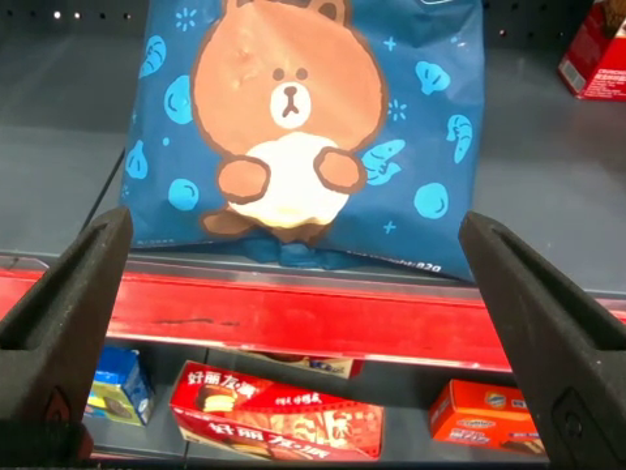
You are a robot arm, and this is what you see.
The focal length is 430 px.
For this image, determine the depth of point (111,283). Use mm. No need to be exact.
99
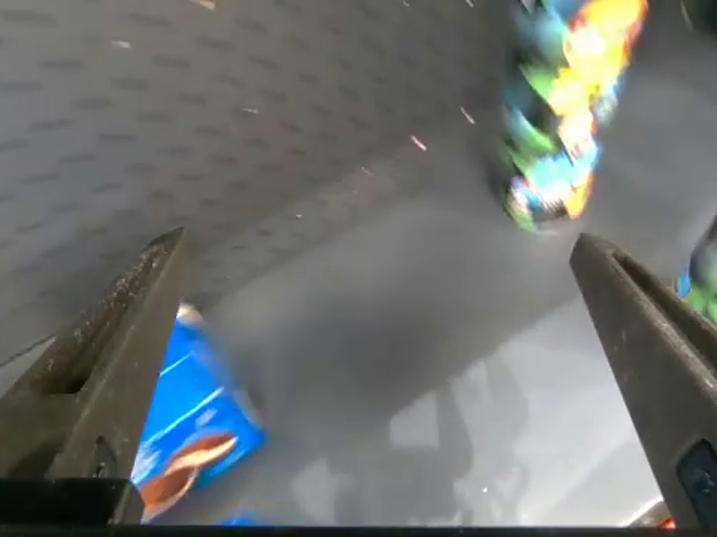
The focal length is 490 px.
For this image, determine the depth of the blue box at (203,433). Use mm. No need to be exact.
280
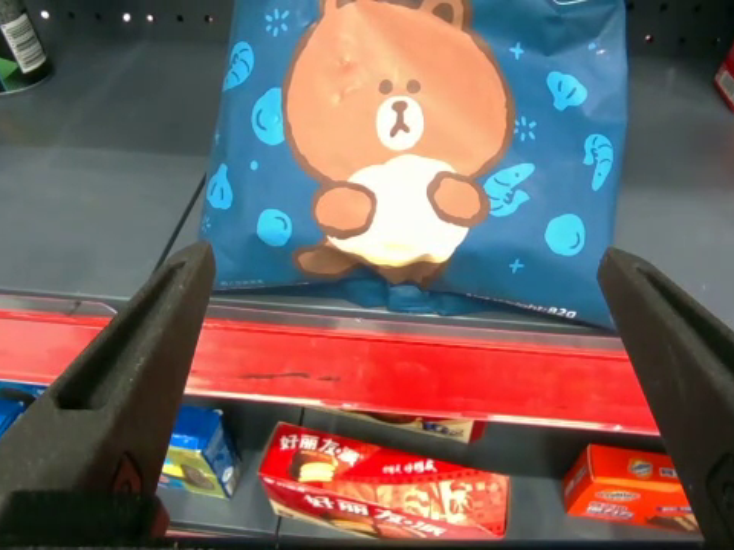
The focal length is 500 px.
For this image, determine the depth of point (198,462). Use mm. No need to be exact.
516
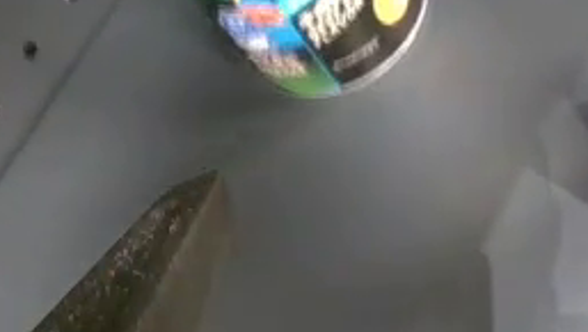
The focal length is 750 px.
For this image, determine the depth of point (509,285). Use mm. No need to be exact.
195
